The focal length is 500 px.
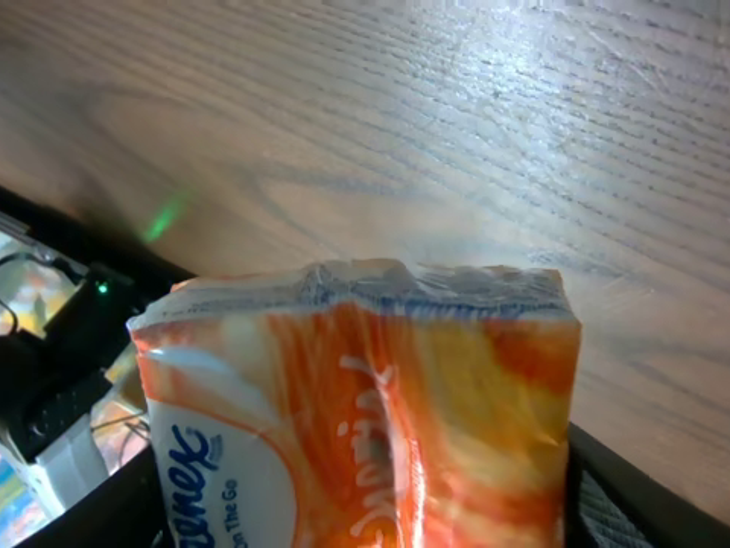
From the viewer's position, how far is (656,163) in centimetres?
14.7

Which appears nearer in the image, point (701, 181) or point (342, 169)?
point (701, 181)

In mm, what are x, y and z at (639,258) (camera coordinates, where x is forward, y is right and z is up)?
(178, 98, 6)

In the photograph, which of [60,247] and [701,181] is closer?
[701,181]

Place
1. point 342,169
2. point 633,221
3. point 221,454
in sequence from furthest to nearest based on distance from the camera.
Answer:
point 342,169 → point 633,221 → point 221,454

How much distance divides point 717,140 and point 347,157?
0.412ft

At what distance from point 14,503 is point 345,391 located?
1.379 meters

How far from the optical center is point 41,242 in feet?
1.392

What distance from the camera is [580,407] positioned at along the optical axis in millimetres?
282

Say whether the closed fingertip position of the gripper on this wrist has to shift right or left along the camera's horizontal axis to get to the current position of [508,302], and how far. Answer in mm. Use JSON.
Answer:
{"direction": "right", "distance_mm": 22}

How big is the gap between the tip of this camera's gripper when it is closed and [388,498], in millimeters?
19

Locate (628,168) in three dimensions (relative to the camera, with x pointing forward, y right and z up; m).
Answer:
(0.152, 0.081, 0.032)

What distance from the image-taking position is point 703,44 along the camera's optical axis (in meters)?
0.118

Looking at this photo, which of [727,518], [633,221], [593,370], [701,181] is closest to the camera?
[701,181]

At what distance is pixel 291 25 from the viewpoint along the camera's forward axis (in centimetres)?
16.6

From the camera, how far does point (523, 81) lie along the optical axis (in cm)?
14.5

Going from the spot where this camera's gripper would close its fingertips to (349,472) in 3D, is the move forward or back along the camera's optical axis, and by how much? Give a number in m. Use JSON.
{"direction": "back", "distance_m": 0.020}

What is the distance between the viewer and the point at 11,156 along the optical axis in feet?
1.224

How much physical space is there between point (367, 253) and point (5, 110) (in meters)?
0.263

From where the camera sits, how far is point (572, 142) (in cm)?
15.4

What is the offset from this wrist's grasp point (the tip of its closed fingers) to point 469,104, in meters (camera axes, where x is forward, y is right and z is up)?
(0.064, 0.036, 0.089)

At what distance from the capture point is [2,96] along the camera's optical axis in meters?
0.302

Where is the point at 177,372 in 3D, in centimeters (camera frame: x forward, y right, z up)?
(6.9, -2.6, -1.4)

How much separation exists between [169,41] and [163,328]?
173 mm

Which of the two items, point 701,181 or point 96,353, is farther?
point 96,353
